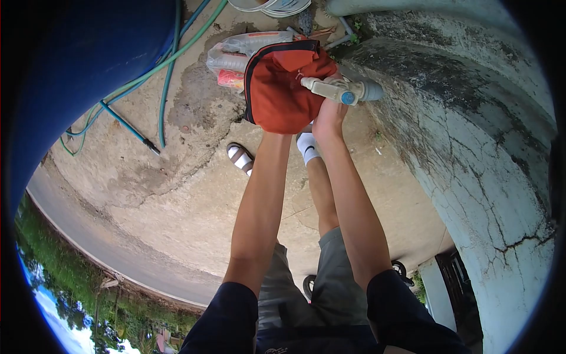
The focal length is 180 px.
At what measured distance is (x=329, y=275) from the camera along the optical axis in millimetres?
407

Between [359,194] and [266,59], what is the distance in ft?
0.882

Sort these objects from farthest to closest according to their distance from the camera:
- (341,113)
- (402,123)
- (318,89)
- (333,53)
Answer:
(333,53) → (402,123) → (341,113) → (318,89)

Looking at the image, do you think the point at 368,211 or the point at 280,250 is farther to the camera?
the point at 280,250

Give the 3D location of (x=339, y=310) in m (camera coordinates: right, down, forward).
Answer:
(0.132, 0.325, 0.351)

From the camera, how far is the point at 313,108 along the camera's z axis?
0.978 feet

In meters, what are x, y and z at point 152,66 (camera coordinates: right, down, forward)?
(-0.606, -0.515, 0.523)

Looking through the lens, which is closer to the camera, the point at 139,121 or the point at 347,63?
the point at 347,63

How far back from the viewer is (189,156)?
92.8 cm

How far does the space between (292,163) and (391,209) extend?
36.43 inches

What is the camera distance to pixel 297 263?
6.190ft

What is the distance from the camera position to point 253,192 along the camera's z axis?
0.276 metres

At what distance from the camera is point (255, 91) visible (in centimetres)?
25.5

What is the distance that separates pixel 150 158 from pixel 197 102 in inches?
20.78

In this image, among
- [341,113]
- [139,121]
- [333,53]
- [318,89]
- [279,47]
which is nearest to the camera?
[318,89]

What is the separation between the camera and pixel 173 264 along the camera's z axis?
7.052ft

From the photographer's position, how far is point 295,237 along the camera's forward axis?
1.517m

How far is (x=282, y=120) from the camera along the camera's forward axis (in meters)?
0.278

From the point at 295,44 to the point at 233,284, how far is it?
1.096 feet

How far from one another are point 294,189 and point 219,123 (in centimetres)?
57.3

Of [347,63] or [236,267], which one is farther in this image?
[347,63]

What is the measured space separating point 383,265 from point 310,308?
260mm

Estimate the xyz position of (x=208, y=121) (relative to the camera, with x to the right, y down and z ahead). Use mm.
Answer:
(-385, -292, 803)
